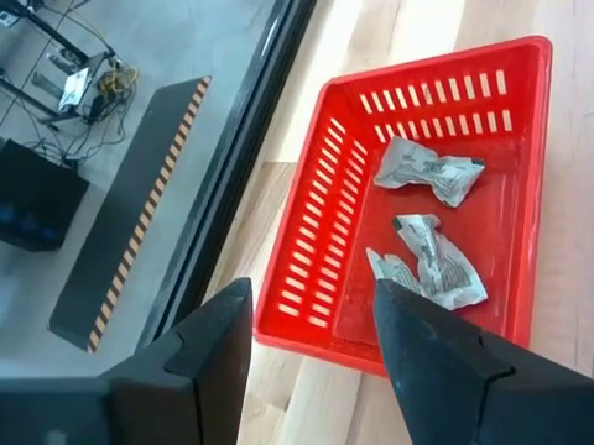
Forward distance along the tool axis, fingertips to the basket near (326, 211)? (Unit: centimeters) about 12.1 cm
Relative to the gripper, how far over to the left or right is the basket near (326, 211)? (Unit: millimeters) right: 17 mm
